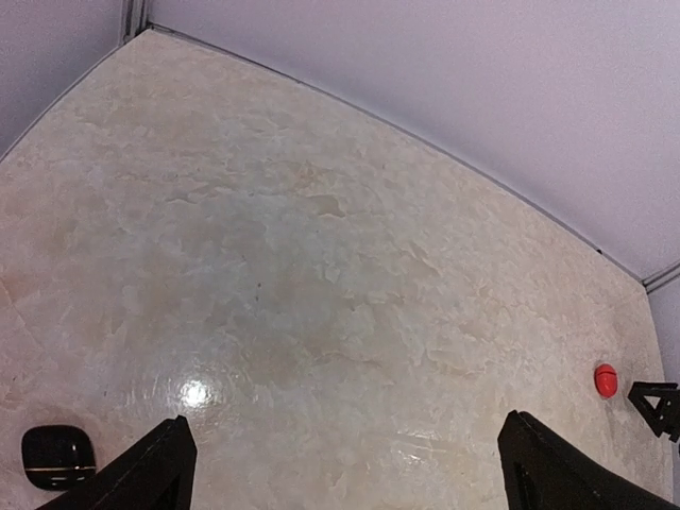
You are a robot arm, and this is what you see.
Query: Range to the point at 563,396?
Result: 40 centimetres, roughly.
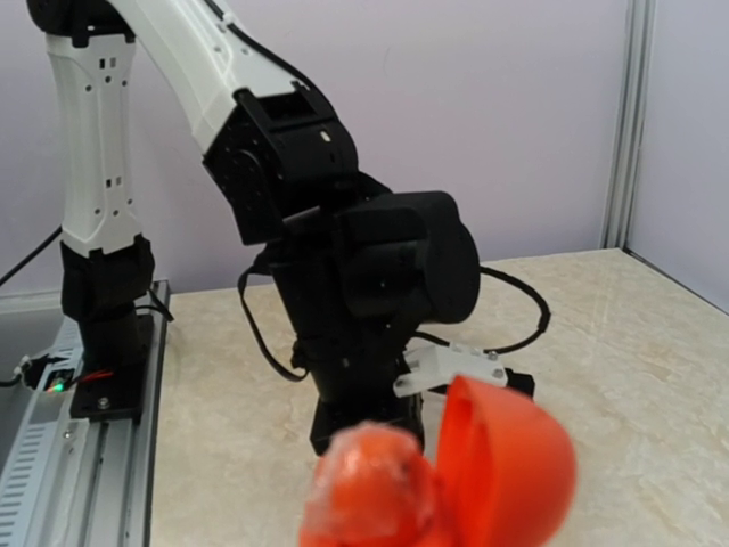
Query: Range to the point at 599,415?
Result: 51 centimetres, roughly.
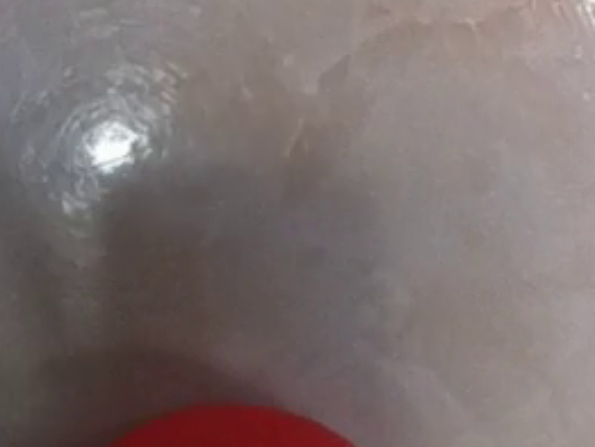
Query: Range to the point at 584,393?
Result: 11 centimetres, roughly.
